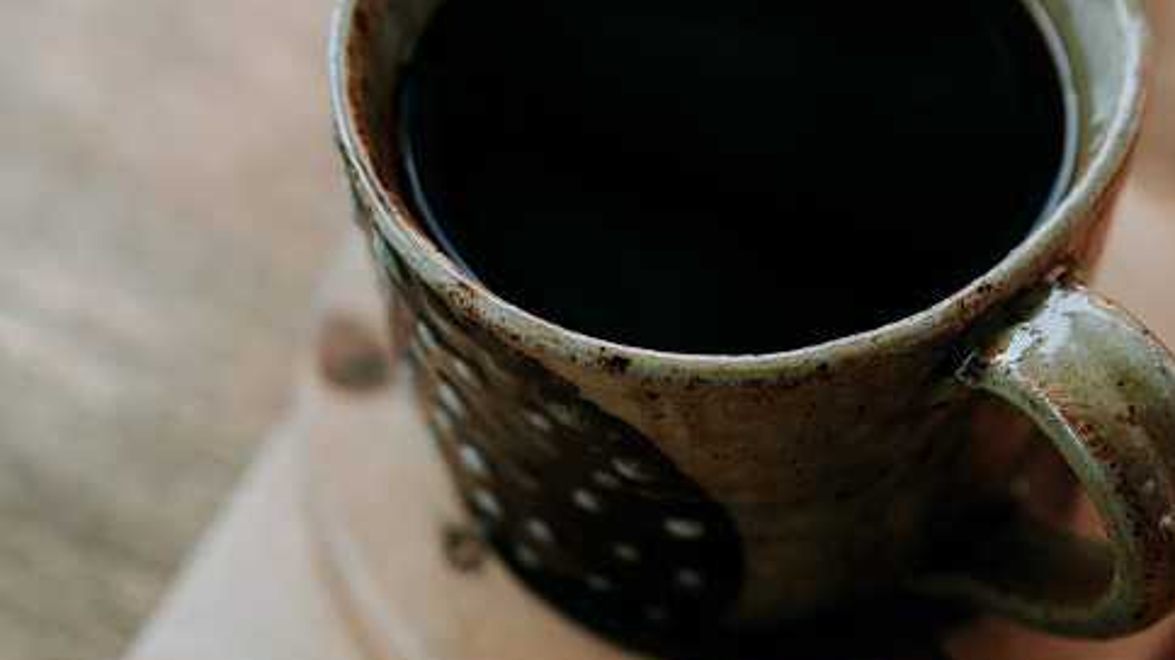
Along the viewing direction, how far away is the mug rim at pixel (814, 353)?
26.1 centimeters
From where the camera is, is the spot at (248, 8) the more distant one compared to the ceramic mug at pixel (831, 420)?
yes
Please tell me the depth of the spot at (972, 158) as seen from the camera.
30.9 centimeters
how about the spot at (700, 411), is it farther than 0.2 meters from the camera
yes
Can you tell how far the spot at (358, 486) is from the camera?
33.0 centimeters
